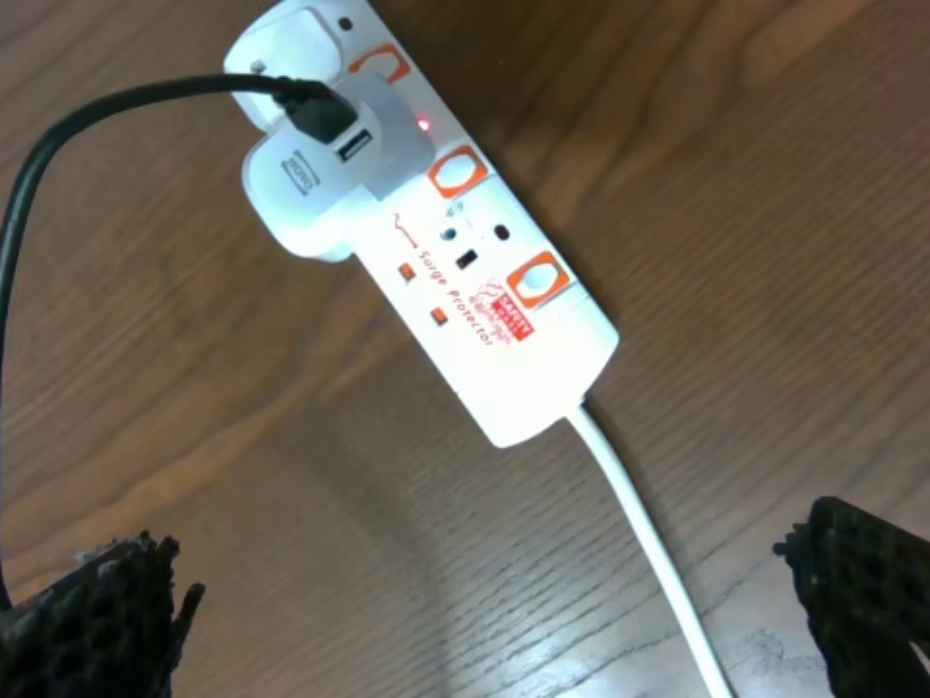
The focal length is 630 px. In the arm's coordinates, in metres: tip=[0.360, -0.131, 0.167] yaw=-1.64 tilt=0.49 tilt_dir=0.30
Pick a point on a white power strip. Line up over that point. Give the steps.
White power strip: at (396, 196)
Going straight down, the gripper lands at: (541, 440)
Error right in the image: about -0.052 m
Error up in the image: about 0.095 m
Image right, in the arm's axes = (cos(yaw), sin(yaw)) = (cos(-1.64), sin(-1.64)) = (-0.069, -0.998)
Image up, in the arm's axes = (-sin(yaw), cos(yaw)) = (0.998, -0.069)
Move = error right * image right + error up * image up = -0.052 * (-0.069, -0.998) + 0.095 * (0.998, -0.069) = (0.098, 0.045) m
New position = tip + move = (0.360, -0.131) + (0.098, 0.045) = (0.458, -0.086) m
Length of the move = sqrt(0.098^2 + 0.045^2) = 0.108 m
Lined up before moving (within 0.02 m)? 0.108 >= 0.02, so no
